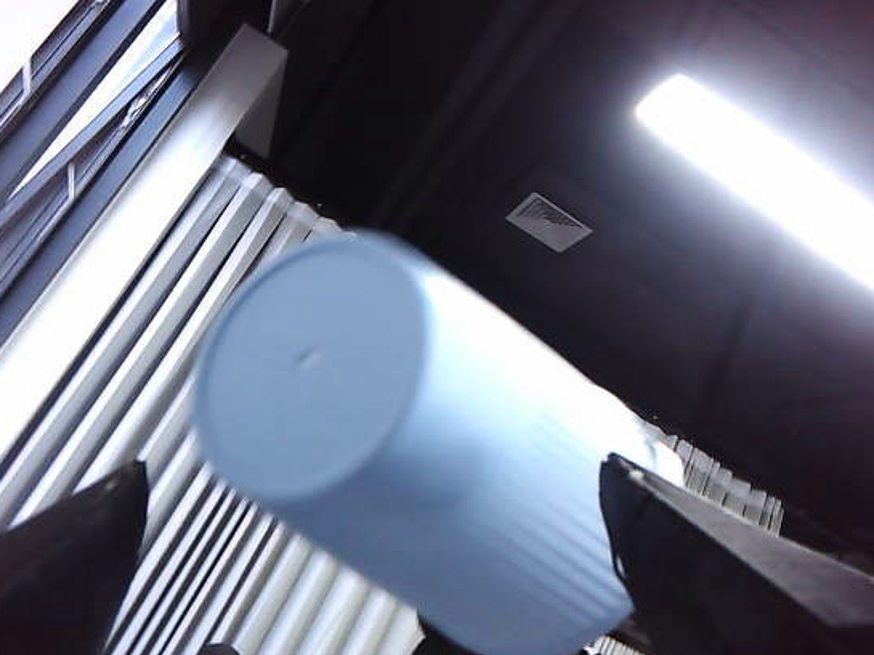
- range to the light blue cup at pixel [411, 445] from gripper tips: 1.4 centimeters
